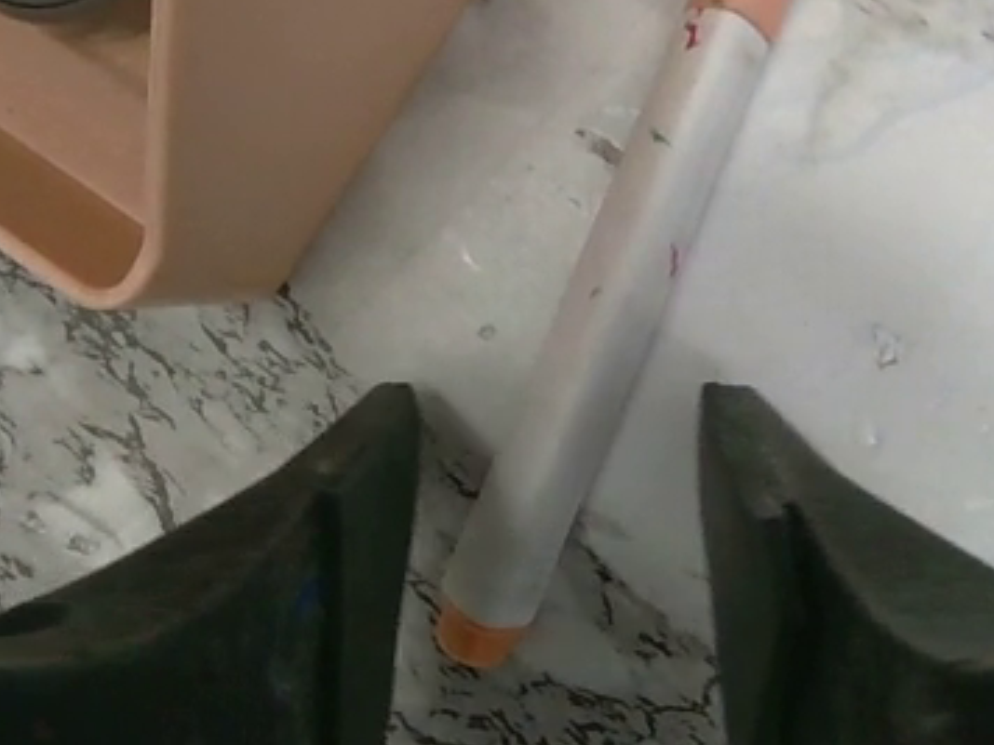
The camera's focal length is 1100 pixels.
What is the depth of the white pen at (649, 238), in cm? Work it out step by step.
Real span ≈ 1.3 cm
Edges: (599, 217), (686, 254)
Span in pixels = √((686 − 599)² + (254 − 217)²) = 95 px
Depth = focal length × real span ÷ span in pixels = 1100 × 1.3 ÷ 95 = 15.1 cm
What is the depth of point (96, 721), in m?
0.054
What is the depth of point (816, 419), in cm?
15.3
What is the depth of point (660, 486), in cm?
15.4
